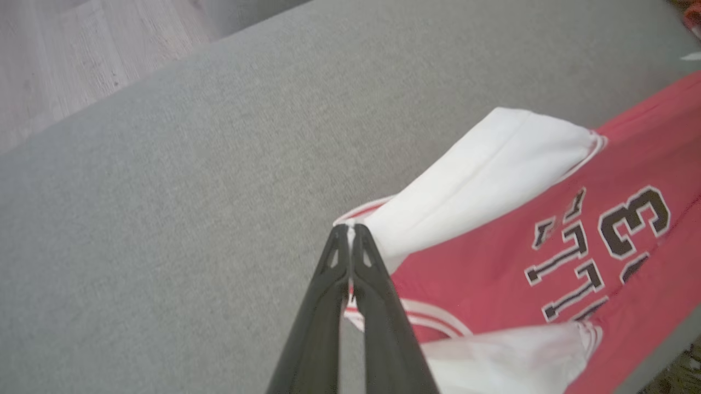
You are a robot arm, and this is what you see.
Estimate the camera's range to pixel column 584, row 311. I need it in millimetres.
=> ~205 millimetres
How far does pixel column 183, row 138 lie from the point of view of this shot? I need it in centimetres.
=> ~23.5 centimetres
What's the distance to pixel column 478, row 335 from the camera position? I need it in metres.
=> ~0.189 metres
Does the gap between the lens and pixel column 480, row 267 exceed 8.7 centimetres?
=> yep
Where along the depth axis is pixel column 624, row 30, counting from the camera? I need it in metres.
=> ~0.268 metres
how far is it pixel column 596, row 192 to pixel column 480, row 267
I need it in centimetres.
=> ~12.5 centimetres
